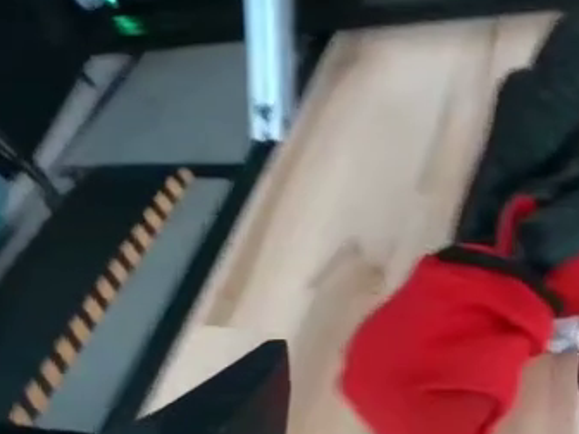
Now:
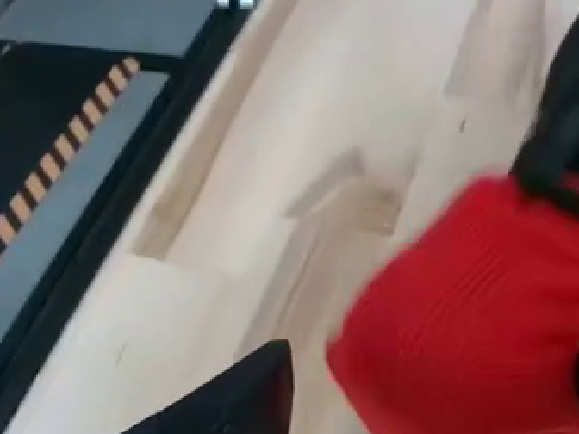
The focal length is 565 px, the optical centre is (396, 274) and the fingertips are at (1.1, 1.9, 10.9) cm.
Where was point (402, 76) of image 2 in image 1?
[385, 183]
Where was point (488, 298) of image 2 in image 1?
[431, 326]
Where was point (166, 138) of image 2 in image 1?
[216, 239]
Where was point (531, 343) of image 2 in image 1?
[463, 354]
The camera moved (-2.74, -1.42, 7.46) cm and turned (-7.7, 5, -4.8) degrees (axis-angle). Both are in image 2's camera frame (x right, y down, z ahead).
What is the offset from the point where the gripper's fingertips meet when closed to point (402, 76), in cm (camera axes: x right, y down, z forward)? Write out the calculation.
In image 1: (385, 183)
Lens distortion: small
With the camera's turn undone = (385, 183) rotated by (7.7, -5, 4.8) degrees = (346, 100)
Parallax in x = 346 - 402 = -56 px
Pixels from centre = 346 - 396 = -50 px
Depth = (focal length × move right - pixels from centre × move ahead) / parallax = (565 × (-2.74) - (-50) × 7.46) / (-56) = (-1548.1 - (-373)) / (-56) = -1175.1 / (-56) = 21.0 cm
Right of the camera = (x - centre x) × depth / focal length = (402 - 396) × 21.0 / 565 = 0.2 cm
Down from the camera = (y - centre y) × depth / focal length = (76 - 274) × 21.0 / 565 = -7.4 cm
From the fingertips = (right, down, depth) - fingertips = (0.2, -7.4, 21.0) - (1.1, 1.9, 10.9) = (-0.9, -9.3, 10.1) cm
Would closing now pinch that exact spot? no
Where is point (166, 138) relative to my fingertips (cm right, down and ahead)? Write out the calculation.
In image 1: (216, 239)
Lens distortion: small
With the camera's turn undone = (216, 239) rotated by (7.7, -5, 4.8) degrees = (163, 141)
Parallax in x = 163 - 166 = -3 px, too small to triangulate
Depth by eye ≈ 21.9 cm
Right of the camera = (x - centre x) × depth / focal length = (166 - 396) × 21.9 / 565 = -8.9 cm
Down from the camera = (y - centre y) × depth / focal length = (138 - 274) × 21.9 / 565 = -5.3 cm
From the fingertips = (right, down, depth) - fingertips = (-8.9, -5.3, 21.9) - (1.1, 1.9, 10.9) = (-10.0, -7.2, 11.0) cm
Would closing now pinch that exact spot? no
